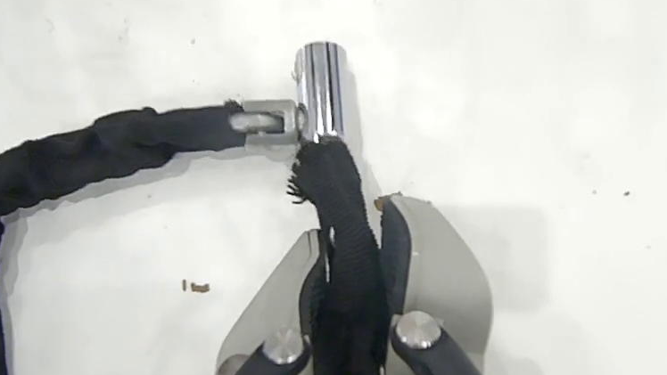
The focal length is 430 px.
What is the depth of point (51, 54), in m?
0.187
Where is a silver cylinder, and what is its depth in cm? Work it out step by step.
Location: (318, 65)
Endpoints: (296, 91), (341, 92)
Size in the image = √((341 − 296)² + (92 − 91)²) = 45 px
True size ≈ 1.5 cm
Depth = focal length × true size ÷ size in the image = 430 × 1.5 ÷ 45 = 14.3 cm
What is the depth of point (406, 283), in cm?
9.0
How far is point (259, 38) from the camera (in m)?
0.165
